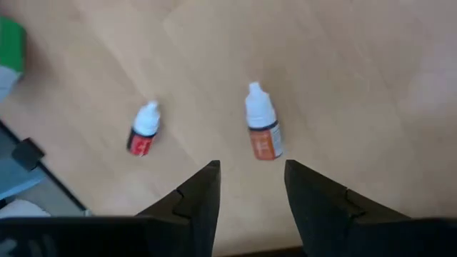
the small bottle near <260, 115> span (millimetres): 48
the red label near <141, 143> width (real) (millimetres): 14
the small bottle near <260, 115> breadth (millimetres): 17
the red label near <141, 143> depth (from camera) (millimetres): 176
